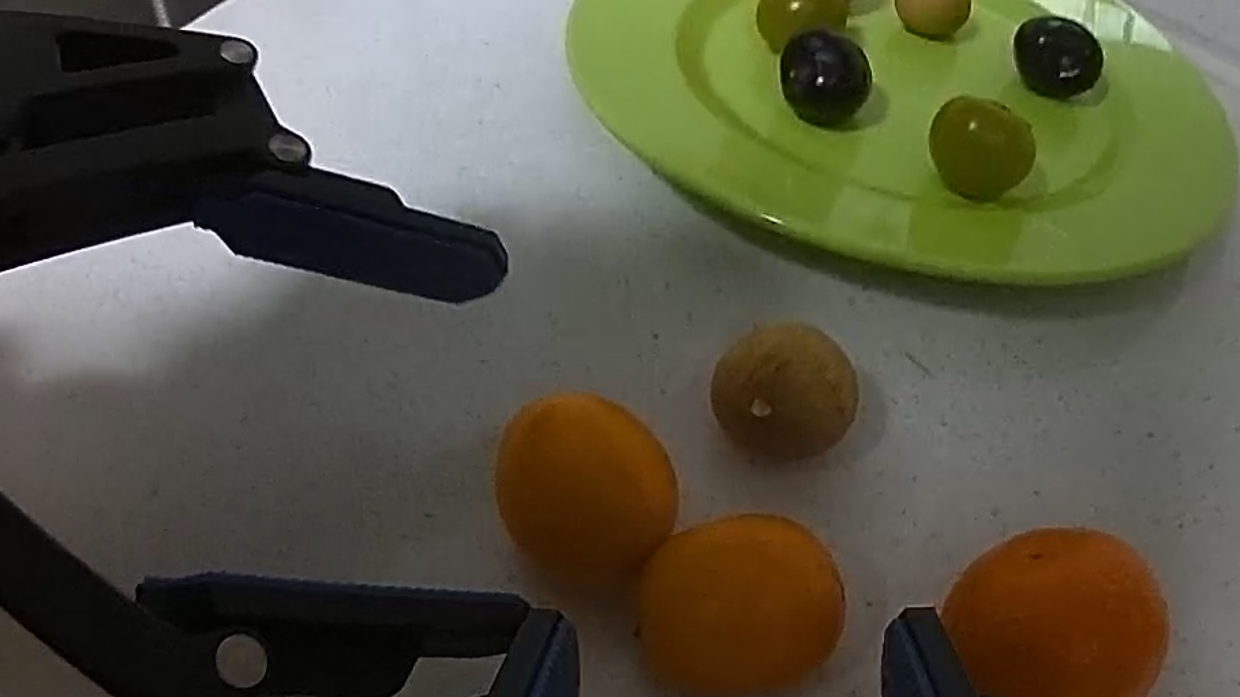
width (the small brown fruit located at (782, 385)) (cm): 2.9
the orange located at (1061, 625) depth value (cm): 12.1
